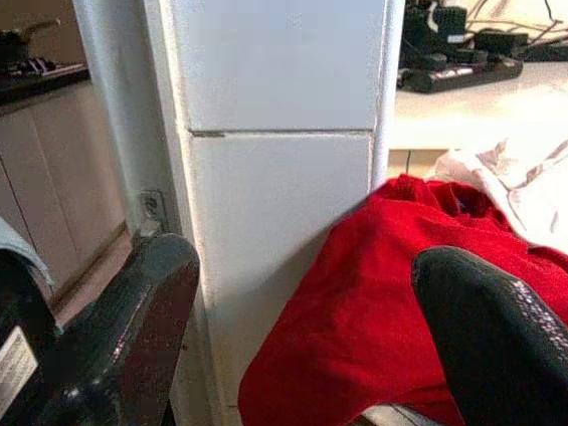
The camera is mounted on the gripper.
i need the depth for point 465,366 8.0cm
What is the distance between the camera and point 471,396? 7.8cm
Point 90,50 or point 193,200, farther from camera? point 193,200
